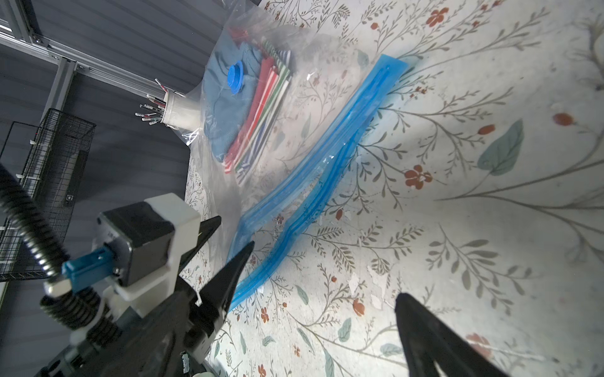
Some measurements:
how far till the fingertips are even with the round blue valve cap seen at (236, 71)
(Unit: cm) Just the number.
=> 31.9
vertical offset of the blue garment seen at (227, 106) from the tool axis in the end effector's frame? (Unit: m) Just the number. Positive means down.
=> -0.035
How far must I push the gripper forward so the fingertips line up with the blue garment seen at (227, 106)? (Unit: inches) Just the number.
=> 13.4
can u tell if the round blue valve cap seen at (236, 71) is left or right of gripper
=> left
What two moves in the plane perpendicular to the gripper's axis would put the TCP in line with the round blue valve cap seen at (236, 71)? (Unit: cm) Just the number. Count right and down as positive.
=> (-9.5, -8.9)
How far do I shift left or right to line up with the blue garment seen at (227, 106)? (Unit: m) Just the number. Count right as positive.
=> -0.123
